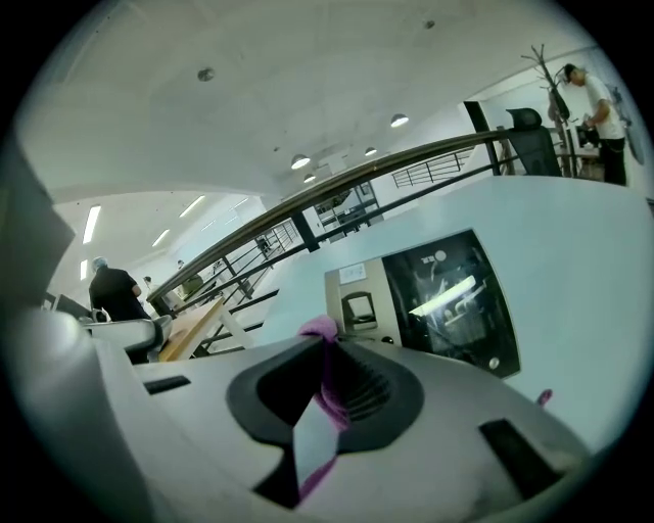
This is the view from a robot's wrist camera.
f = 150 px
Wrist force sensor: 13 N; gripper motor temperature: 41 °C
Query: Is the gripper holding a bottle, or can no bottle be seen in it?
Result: No bottle can be seen in the gripper.
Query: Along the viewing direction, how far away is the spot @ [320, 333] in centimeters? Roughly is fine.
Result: 11cm
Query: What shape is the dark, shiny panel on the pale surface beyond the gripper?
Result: It is roughly rectangular, with straight edges and distinct corners.
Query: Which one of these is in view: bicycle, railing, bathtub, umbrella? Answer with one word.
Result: Railing
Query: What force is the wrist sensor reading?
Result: The wrist force sensor reads 13 N.
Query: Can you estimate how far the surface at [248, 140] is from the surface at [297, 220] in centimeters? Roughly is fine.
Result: 377cm
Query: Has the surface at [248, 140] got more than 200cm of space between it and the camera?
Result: Yes
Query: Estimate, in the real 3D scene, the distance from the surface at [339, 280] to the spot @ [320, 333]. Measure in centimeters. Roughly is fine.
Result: 6cm
